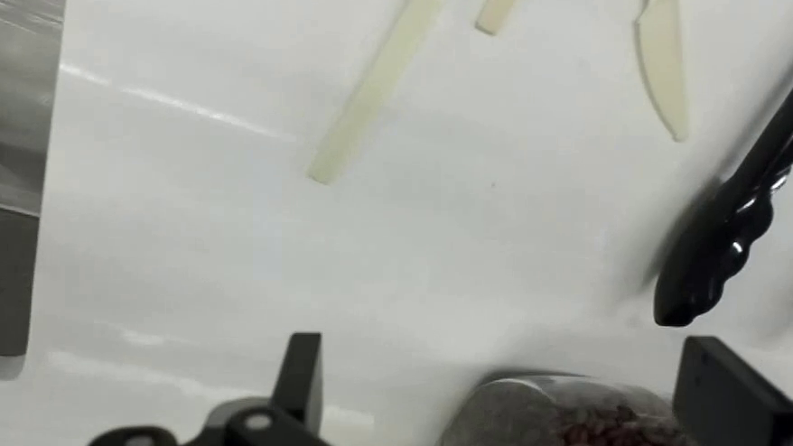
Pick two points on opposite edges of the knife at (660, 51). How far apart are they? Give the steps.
Physical size ≈ 1.9 cm
Edges: (637, 54), (683, 50)
Size in pixels = √((683 - 637)² + (54 - 50)²) = 46 px
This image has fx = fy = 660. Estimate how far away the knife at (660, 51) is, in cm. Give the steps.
Distance = focal length × physical size / size in pixels = 660 × 1.9 / 46 = 27.3 cm
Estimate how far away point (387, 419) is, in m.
0.375
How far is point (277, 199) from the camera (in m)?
0.293
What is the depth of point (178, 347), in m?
0.332
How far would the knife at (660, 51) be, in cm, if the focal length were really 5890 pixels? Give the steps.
Distance = focal length × physical size / size in pixels = 5890 × 1.9 / 46 = 243.3 cm
